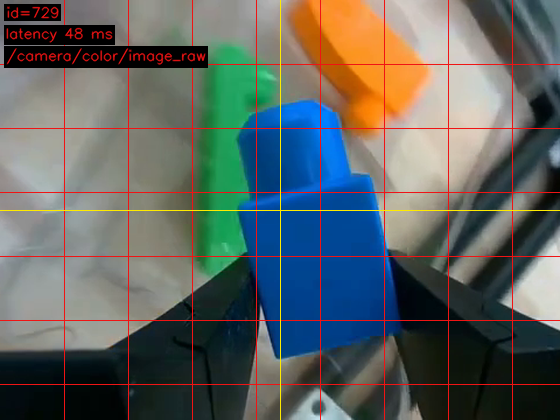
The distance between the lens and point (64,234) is 8.7 in.
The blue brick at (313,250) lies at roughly 3.4 in from the camera.
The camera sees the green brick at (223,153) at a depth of 8.1 in.
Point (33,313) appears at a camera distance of 8.6 in.
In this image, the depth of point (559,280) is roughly 12.4 in.
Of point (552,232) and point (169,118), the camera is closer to point (169,118).
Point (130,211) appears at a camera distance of 9.0 in.
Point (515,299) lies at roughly 11.8 in from the camera.
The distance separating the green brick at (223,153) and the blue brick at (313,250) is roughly 5.2 in.
